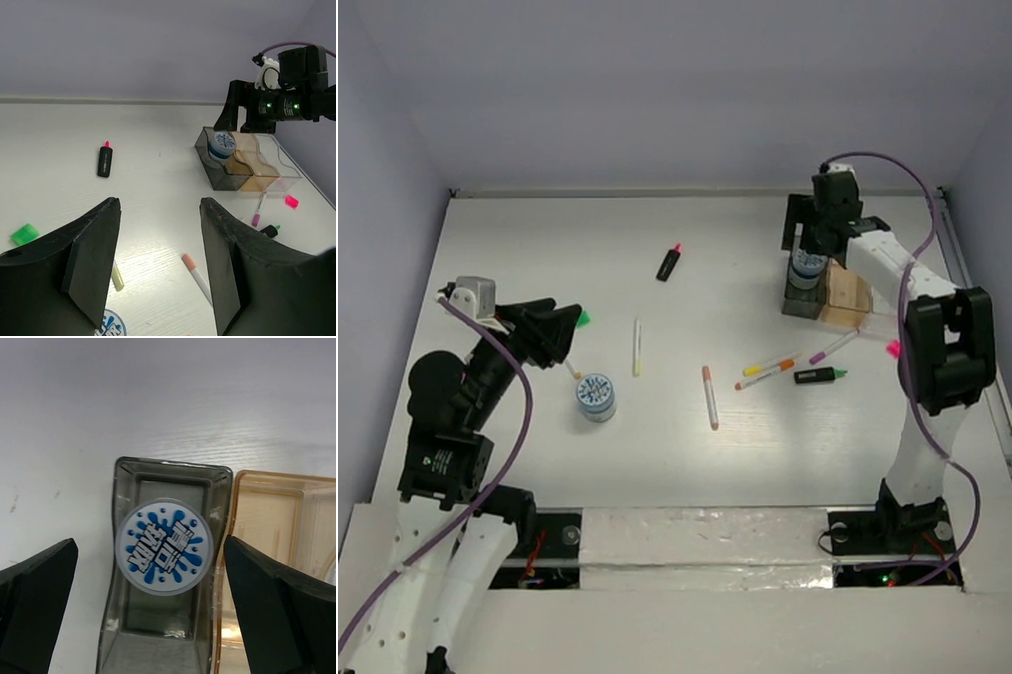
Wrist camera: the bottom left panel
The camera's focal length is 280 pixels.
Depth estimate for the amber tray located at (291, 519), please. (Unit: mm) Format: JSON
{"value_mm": 250}
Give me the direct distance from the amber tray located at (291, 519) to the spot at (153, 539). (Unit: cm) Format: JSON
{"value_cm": 14.0}
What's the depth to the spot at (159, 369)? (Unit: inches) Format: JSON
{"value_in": 9.9}
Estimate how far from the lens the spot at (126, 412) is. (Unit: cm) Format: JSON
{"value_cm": 25.2}
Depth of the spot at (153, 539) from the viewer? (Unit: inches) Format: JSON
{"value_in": 7.1}
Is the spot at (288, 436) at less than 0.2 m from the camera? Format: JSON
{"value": false}
